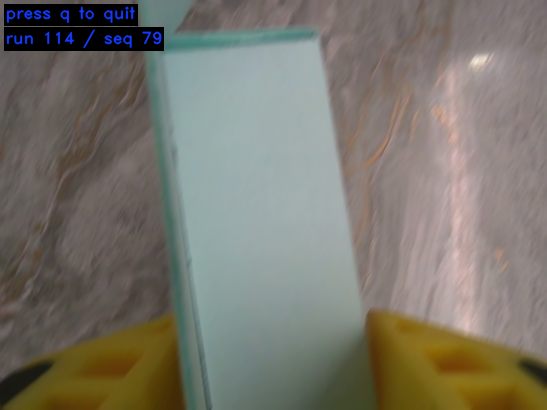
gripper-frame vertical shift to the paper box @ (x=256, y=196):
40 millimeters up
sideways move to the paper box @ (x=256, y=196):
6 millimeters left
